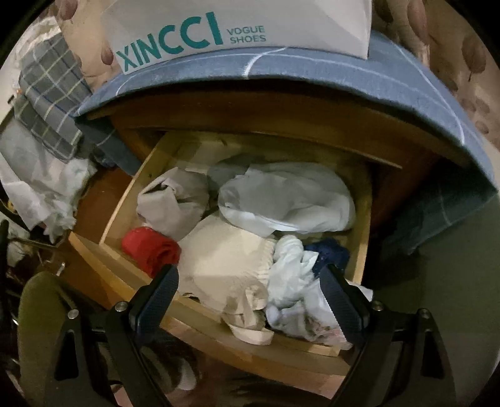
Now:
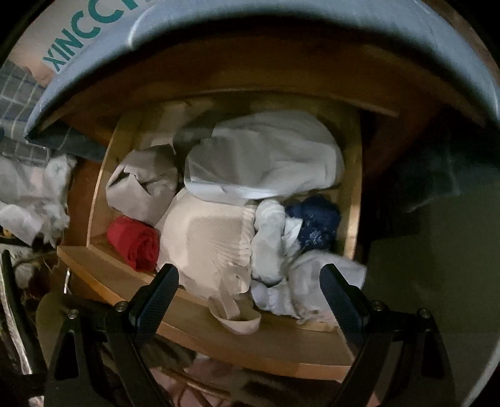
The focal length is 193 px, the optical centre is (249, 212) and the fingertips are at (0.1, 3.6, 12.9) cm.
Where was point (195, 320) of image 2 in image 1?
[208, 328]
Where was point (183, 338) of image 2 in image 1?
[199, 341]
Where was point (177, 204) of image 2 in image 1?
[205, 226]
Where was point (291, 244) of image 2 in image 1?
[307, 272]
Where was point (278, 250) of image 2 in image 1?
[295, 275]
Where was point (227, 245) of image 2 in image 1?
[247, 268]
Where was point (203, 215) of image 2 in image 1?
[228, 239]
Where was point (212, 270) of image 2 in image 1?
[230, 288]
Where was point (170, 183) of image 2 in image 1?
[200, 208]
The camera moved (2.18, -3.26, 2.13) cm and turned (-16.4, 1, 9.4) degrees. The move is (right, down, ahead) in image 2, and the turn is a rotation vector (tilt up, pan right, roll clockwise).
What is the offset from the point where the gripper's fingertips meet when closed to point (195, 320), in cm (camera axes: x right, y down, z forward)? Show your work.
In image 1: (208, 328)
Lens distortion: large, but it mostly cancels out here
Without the rotation = (208, 328) rotated by (16.4, -1, -9.4) degrees = (223, 267)
Parallax in y = 267 - 320 = -53 px
Pixels from centre = 267 - 212 = 55 px
Depth = (focal length * move down - pixels from centre * move ahead) / parallax = (193 * (-3.26) - 55 * 2.13) / (-53) = (-629.18 - 117.15) / (-53) = -746.33 / (-53) = 14.1 cm
Right of the camera: about -4.7 cm
Down from the camera: about 9.2 cm
From the fingertips = (right, down, depth) - fingertips = (-4.7, 9.2, 14.1) - (0.1, 3.6, 12.9) = (-4.8, 5.6, 1.2) cm
Between the fingers? no
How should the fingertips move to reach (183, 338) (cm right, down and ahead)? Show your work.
In image 1: (199, 341)
Lens distortion: too large to triangulate
Depth: about 11.8 cm
Right of the camera: about -5.1 cm
Down from the camera: about 9.6 cm
From the fingertips = (right, down, depth) - fingertips = (-5.1, 9.6, 11.8) - (0.1, 3.6, 12.9) = (-5.2, 6.0, -1.1) cm
Between the fingers? no
